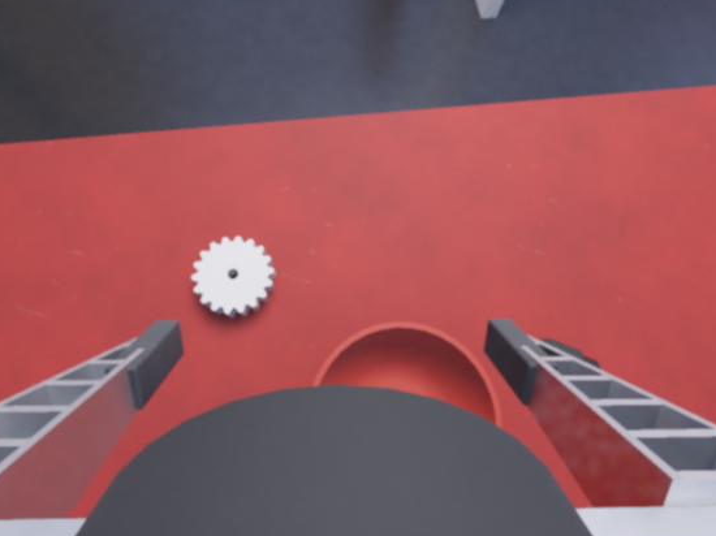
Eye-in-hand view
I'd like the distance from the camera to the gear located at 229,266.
The camera is 226 mm from the gear located at 229,266.
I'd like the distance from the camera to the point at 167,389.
The camera is 213 mm from the point at 167,389.
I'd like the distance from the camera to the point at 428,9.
The camera is 1395 mm from the point at 428,9.
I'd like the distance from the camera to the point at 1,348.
The camera is 212 mm from the point at 1,348.
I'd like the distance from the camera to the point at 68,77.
The camera is 1188 mm from the point at 68,77.
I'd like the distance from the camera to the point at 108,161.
The camera is 251 mm from the point at 108,161.
